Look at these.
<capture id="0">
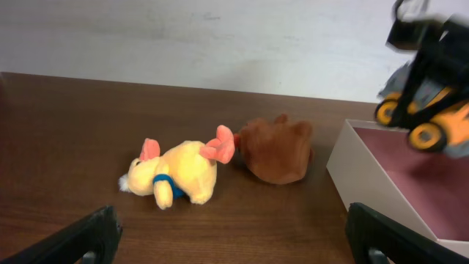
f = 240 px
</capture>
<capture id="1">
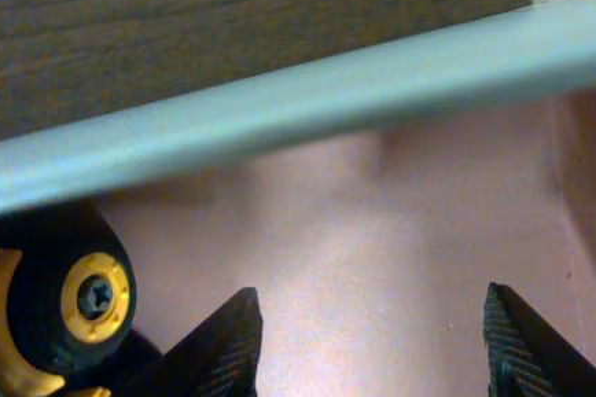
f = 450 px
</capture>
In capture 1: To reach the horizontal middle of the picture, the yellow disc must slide right.
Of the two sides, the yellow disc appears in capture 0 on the right.
